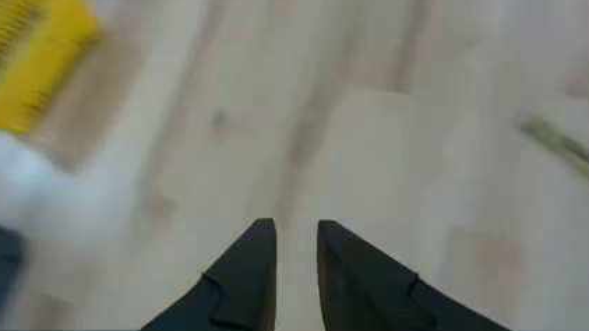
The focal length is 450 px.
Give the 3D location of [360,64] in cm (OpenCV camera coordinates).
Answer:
(4.6, -7.1, 32.3)

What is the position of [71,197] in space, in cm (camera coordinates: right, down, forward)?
(-18.0, 2.6, 35.1)

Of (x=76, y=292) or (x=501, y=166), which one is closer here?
(x=501, y=166)

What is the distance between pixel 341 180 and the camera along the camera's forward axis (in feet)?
0.98

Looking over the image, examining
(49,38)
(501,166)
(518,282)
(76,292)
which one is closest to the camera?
(518,282)

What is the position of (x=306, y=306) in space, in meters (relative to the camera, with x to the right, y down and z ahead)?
(0.007, 0.086, 0.277)

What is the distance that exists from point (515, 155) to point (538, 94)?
0.139 ft

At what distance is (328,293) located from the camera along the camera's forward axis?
0.09 metres

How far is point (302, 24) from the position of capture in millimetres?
348

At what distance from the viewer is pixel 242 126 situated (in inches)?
13.05

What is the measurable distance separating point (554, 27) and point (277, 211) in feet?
0.69

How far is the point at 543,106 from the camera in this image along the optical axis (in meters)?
0.28

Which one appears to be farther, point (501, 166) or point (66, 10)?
point (66, 10)

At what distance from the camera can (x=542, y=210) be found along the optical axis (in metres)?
0.26

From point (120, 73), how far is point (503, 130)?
0.30 m

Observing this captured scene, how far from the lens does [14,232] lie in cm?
34.7

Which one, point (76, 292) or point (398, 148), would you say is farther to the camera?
point (76, 292)

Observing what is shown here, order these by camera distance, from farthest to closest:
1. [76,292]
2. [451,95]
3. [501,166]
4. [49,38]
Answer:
1. [49,38]
2. [76,292]
3. [451,95]
4. [501,166]

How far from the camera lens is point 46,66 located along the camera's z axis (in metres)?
0.37

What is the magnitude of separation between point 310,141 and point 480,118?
0.11m

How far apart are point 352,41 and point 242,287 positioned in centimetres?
28.8

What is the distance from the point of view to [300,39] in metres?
0.34

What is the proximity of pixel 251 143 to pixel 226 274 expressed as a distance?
9.93 inches
